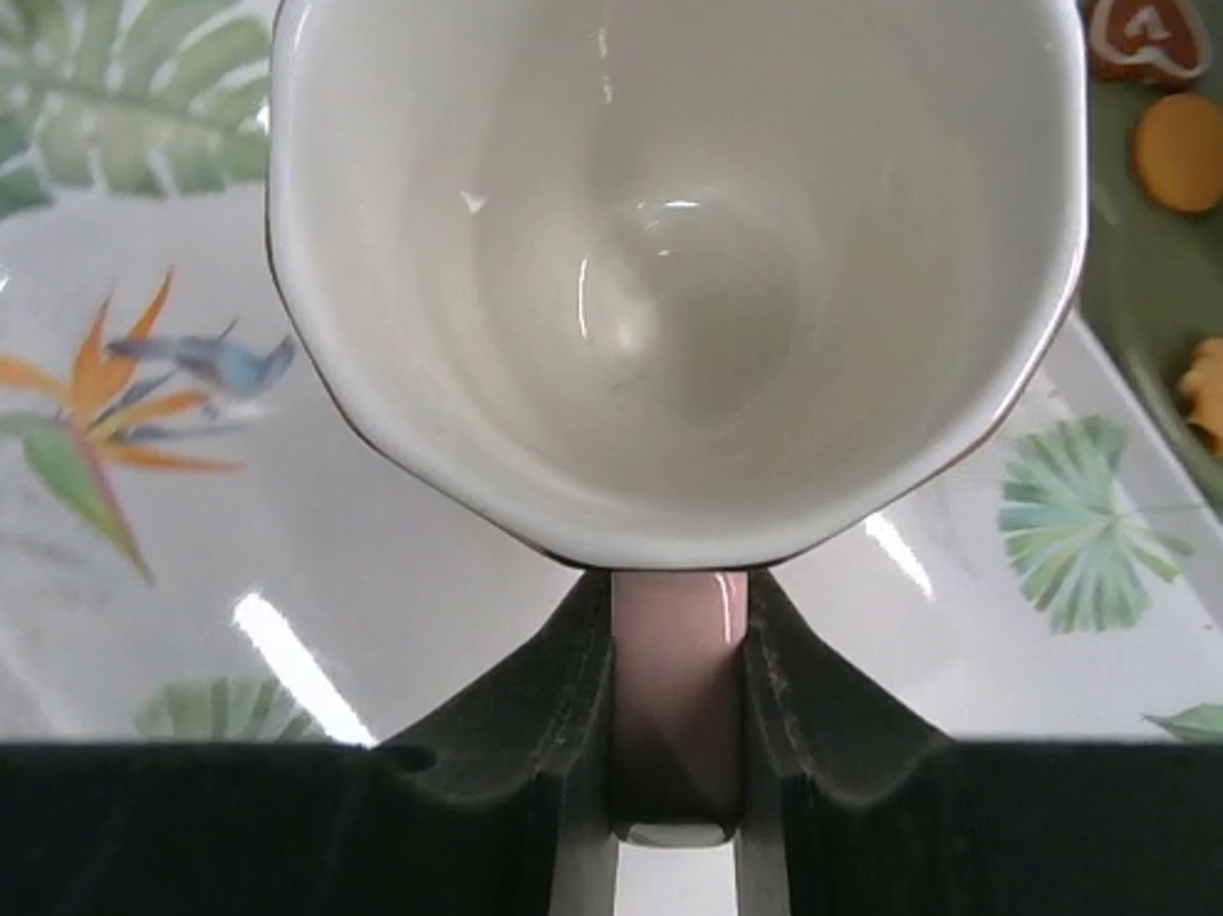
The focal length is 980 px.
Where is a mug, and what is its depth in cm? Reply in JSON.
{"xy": [679, 152], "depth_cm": 13.6}
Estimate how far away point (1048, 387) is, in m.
0.316
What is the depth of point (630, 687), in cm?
10.9
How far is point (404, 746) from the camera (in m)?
0.077
